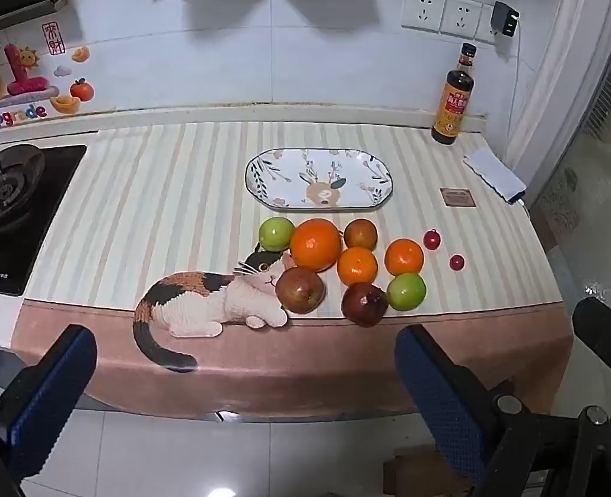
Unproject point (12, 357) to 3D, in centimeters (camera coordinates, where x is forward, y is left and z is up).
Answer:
(45.0, 48.4, -20.2)

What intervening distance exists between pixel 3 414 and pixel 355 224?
0.542 m

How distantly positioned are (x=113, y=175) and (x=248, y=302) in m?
0.401

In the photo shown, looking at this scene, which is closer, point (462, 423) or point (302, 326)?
point (462, 423)

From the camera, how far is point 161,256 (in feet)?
1.833

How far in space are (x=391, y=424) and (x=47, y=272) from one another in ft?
3.733

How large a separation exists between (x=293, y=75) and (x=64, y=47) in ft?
1.660

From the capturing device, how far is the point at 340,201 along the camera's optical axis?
0.649 m

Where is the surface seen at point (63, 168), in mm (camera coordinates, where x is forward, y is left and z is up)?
(651, 525, 169)

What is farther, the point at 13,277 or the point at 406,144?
the point at 406,144

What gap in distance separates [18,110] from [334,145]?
794 mm

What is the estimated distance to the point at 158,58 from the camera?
628 mm

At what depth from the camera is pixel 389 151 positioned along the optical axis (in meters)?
0.756

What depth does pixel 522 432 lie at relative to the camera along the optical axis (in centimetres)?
6.6

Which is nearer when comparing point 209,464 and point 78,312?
point 78,312

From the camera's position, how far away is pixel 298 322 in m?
0.518

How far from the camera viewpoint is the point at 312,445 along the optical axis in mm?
1082

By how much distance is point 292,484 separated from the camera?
0.996m

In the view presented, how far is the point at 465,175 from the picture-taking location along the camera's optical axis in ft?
2.419

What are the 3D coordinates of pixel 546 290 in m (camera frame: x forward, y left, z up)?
(0.584, -0.467, -0.087)

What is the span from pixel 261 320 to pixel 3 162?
704 millimetres

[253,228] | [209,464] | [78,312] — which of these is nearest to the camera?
[78,312]

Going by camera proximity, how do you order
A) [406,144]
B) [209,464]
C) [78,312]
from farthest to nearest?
[209,464], [406,144], [78,312]
